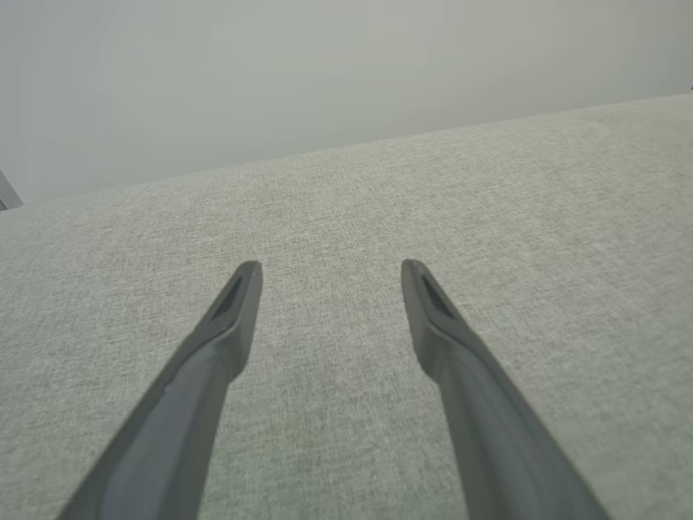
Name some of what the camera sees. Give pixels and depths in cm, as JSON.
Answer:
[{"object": "pale wall", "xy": [288, 72], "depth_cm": 45.6}, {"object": "table", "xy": [613, 216], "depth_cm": 18.6}]

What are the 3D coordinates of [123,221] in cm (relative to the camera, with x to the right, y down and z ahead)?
(-14.5, -2.5, 21.5)

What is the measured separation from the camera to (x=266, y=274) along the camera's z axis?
0.165 meters

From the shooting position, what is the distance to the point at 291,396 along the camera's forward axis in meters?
0.120

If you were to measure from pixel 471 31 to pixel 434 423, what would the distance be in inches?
21.01

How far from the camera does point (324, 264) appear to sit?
169 mm

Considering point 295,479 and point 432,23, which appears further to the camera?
point 432,23

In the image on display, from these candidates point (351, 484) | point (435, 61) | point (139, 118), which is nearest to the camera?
point (351, 484)

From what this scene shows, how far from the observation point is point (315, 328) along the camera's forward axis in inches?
5.53

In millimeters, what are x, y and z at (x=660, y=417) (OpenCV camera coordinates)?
(95, 48, 111)

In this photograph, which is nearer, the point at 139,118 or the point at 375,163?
the point at 375,163

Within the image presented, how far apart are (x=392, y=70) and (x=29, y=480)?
0.538 meters

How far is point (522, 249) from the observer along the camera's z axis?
0.557 feet

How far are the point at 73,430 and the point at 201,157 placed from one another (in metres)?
0.463

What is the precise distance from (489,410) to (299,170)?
8.97 inches

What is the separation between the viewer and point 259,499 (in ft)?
0.322

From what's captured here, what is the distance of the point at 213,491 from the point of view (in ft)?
0.326

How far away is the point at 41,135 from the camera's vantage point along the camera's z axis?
1.419 ft
